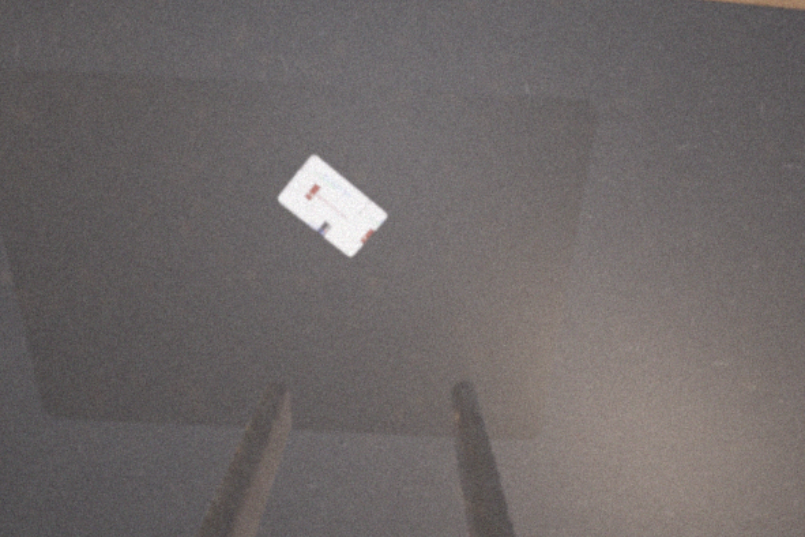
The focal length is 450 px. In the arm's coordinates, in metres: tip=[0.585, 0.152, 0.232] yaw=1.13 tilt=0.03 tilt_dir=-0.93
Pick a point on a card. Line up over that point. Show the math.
Card: pixel (331, 206)
Going straight down, the gripper lands at: (392, 210)
Error right in the image ~ -0.056 m
Error up in the image ~ 0.004 m
Image right, in the arm's axes = (cos(yaw), sin(yaw)) = (cos(1.13), sin(1.13)) = (0.427, 0.904)
Image up, in the arm's axes = (-sin(yaw), cos(yaw)) = (-0.904, 0.427)
Move = error right * image right + error up * image up = -0.056 * (0.427, 0.904) + 0.004 * (-0.904, 0.427) = (-0.028, -0.049) m
Target = tip + move = (0.585, 0.152) + (-0.028, -0.049) = (0.557, 0.103) m
Distance to move = sqrt((-0.028)**2 + (-0.049)**2) = 0.056 m
Lined up already (within 0.02 m)? 0.056 >= 0.02, so no
